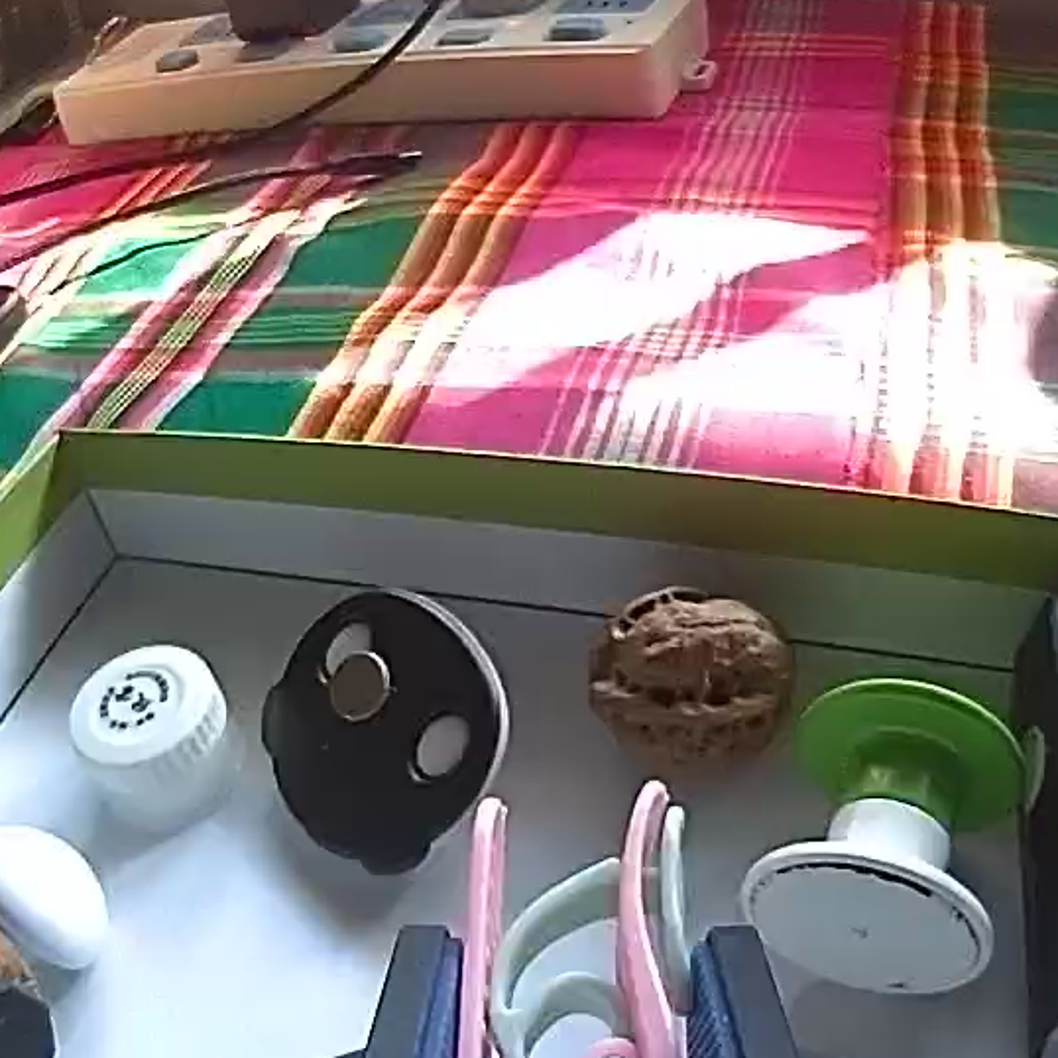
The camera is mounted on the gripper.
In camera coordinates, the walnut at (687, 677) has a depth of 17.4 centimeters.
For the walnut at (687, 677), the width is 3.0 centimeters.
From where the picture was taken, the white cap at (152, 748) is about 18.6 centimeters away.
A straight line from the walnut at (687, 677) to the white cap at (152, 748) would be 8.5 centimeters long.
